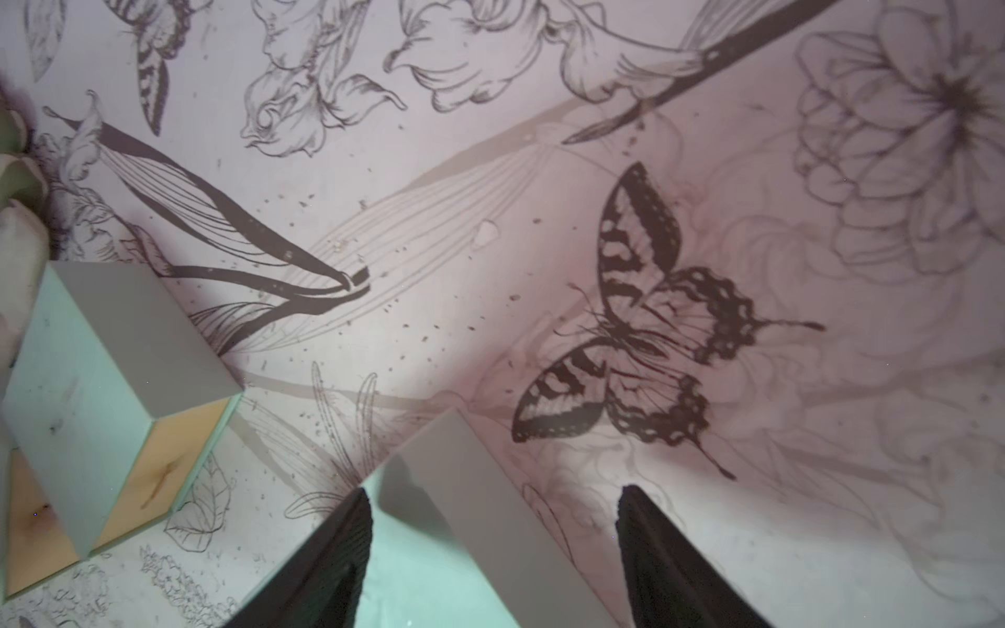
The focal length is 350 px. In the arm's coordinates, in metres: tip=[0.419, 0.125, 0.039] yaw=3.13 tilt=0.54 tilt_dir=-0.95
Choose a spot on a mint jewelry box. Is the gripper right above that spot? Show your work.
Mint jewelry box: pixel (120, 400)
Spot straight below the gripper: (524, 460)
Gap right in the image: about -0.156 m
Gap up in the image: about 0.013 m
Image right, in the arm's axes = (cos(yaw), sin(yaw)) = (cos(3.13), sin(3.13)) = (-1.000, 0.012)
Image up, in the arm's axes = (-sin(yaw), cos(yaw)) = (-0.012, -1.000)
Move = gap right * image right + gap up * image up = -0.156 * (-1.000, 0.012) + 0.013 * (-0.012, -1.000) = (0.156, -0.015) m
New position = tip + move = (0.419, 0.125) + (0.156, -0.015) = (0.575, 0.110) m
Length of the move = sqrt(0.156^2 + (-0.015)^2) = 0.157 m
Lined up (within 0.02 m)? 0.157 >= 0.02, so no
